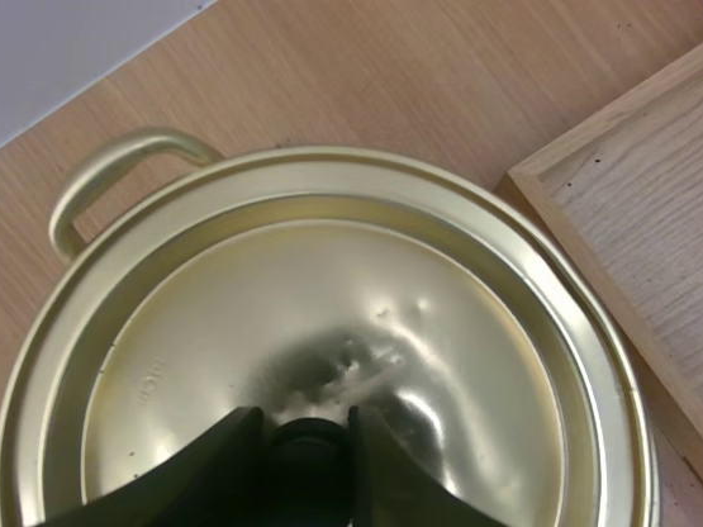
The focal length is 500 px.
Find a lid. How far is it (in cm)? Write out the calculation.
Position in the image: (300, 281)
Endpoints: (36, 322), (638, 398)
Size in pixels = √((638 − 36)² + (398 − 322)²) = 607 px
Physical size ≈ 16.2 cm
Distance from the camera = focal length × physical size ÷ size in pixels = 500 × 16.2 ÷ 607 = 13.3 cm
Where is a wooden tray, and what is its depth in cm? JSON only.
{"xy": [644, 190], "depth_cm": 19.7}
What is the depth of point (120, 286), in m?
0.137
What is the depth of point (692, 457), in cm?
18.8
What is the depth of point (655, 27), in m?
0.213
